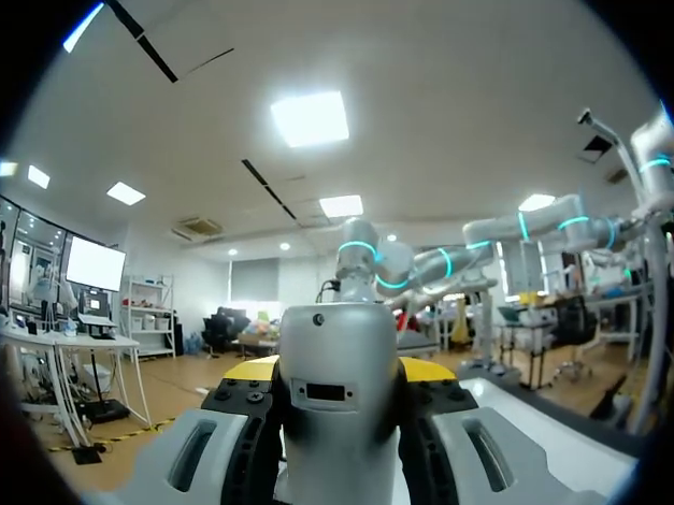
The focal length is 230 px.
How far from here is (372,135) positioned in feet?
6.776

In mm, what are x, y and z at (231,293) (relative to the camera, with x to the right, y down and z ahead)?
(-2609, 1001, 5150)

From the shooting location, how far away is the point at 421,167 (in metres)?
2.529

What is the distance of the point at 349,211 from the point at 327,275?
1.972 m

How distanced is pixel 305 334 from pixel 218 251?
5.558m

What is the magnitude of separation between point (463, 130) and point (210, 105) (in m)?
2.431

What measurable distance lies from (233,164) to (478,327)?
325.1 centimetres

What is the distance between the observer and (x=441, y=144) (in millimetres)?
2102

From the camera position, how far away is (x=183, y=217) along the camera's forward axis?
10.983ft

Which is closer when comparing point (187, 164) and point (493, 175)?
point (187, 164)

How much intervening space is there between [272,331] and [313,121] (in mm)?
2070

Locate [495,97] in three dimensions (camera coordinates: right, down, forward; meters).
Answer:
(1.406, -1.436, 1.320)

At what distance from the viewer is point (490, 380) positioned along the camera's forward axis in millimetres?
516

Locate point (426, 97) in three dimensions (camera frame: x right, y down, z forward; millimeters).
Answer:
(753, -1354, 1523)

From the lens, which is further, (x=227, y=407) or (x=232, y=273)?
(x=232, y=273)

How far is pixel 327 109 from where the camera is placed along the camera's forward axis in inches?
64.25

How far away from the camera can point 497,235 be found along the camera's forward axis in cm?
67.6

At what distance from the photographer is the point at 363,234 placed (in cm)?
59.0

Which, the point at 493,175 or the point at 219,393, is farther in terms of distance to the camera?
the point at 493,175

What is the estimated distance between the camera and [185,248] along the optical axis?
15.039ft

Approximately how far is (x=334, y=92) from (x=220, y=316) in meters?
5.084

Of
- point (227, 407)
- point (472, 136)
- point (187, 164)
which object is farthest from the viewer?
point (187, 164)

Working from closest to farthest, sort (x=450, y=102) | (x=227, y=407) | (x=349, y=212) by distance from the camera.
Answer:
1. (x=227, y=407)
2. (x=450, y=102)
3. (x=349, y=212)
